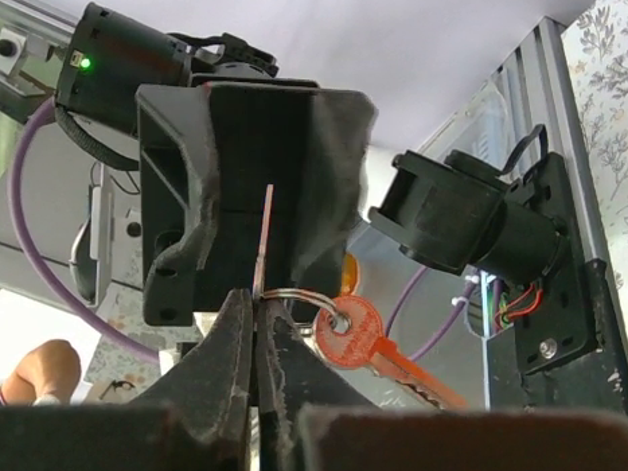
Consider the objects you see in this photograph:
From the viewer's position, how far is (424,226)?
442 mm

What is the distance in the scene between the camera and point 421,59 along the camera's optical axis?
0.728 m

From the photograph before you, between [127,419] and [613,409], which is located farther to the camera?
[613,409]

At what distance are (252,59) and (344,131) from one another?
0.602 feet

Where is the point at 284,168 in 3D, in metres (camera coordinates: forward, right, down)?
(0.222, -0.012, -0.026)

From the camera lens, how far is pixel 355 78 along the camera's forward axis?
2.495 feet

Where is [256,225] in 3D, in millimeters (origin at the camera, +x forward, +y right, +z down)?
(231, -24, -4)

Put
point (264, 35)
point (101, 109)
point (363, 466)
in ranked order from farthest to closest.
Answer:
point (264, 35) > point (101, 109) > point (363, 466)

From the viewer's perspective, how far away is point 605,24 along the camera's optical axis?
0.563m

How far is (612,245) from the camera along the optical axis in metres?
0.450

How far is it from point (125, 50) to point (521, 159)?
0.458m

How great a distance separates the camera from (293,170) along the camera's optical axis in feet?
0.731

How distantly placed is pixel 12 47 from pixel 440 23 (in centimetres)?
55.5

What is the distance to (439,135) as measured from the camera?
80.3 cm

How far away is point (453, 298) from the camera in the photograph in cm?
60.1

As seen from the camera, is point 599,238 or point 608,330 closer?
point 608,330

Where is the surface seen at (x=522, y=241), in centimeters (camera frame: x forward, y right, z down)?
(47.3, 16.2, 0.4)

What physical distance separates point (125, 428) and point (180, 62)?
0.268 meters

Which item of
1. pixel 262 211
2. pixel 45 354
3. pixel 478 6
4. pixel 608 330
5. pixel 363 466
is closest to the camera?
pixel 363 466

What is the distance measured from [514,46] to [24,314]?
7.522 ft

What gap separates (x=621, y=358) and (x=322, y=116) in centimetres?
31.6

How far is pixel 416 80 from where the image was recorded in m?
0.754

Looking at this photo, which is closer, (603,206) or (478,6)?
(603,206)
